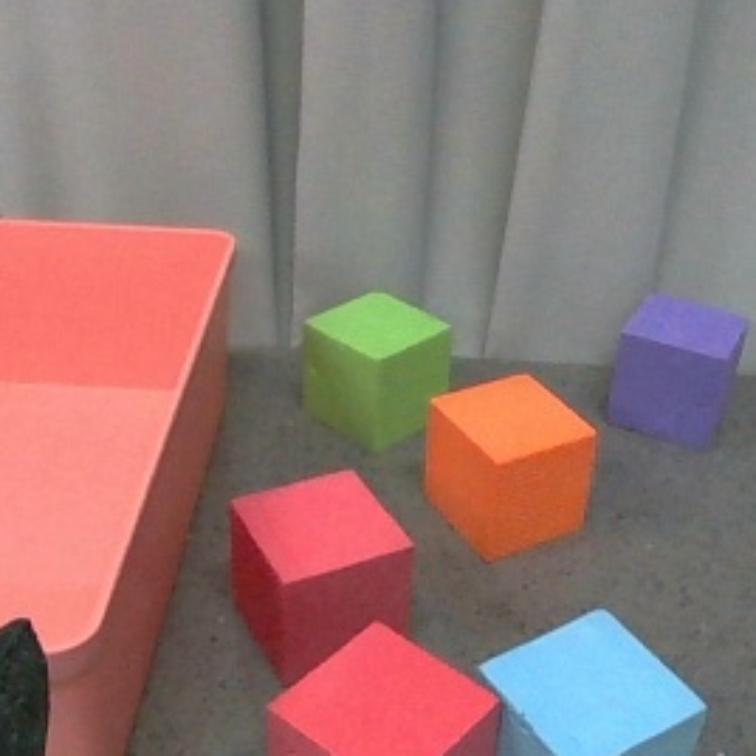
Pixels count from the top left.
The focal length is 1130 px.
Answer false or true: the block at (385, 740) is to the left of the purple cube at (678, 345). True
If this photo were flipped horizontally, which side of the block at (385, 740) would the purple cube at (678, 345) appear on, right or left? Left
